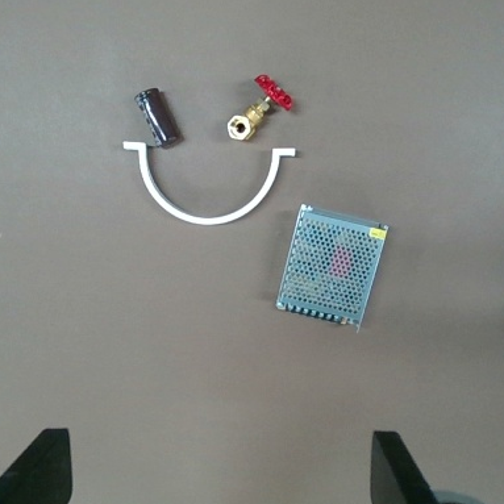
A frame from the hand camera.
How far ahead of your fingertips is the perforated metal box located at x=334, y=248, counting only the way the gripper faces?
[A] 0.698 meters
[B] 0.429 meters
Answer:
B
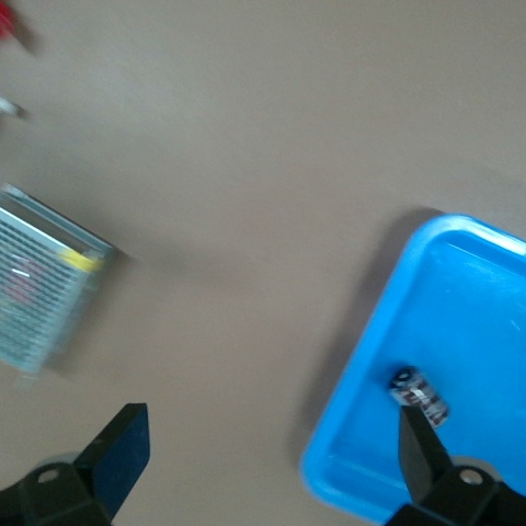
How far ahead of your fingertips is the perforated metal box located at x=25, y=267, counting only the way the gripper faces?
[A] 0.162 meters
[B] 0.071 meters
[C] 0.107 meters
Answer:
A
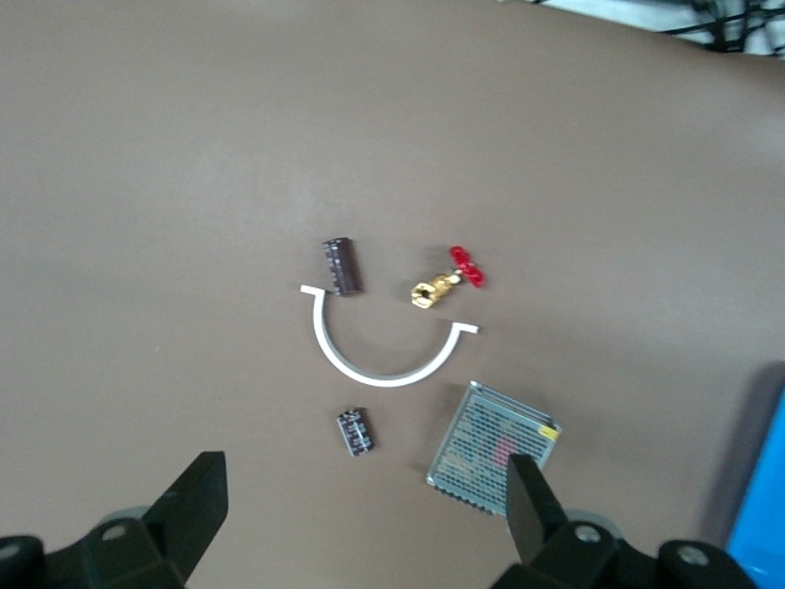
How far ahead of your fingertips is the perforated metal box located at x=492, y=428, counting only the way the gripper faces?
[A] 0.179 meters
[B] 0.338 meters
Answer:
B
